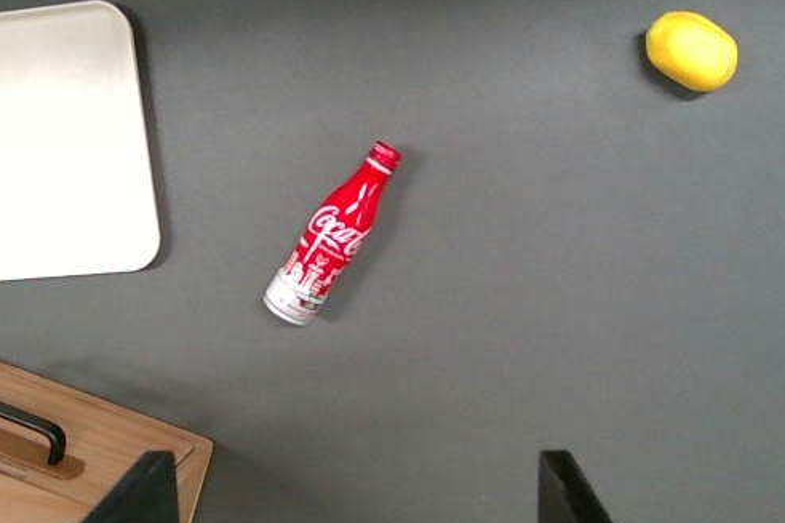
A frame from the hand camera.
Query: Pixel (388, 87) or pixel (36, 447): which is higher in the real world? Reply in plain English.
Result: Pixel (36, 447) is higher.
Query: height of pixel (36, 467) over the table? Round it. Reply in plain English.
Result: It's 14cm up.
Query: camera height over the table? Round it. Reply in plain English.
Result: It's 61cm up.
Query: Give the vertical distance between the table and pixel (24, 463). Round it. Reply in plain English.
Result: It's 15cm up.
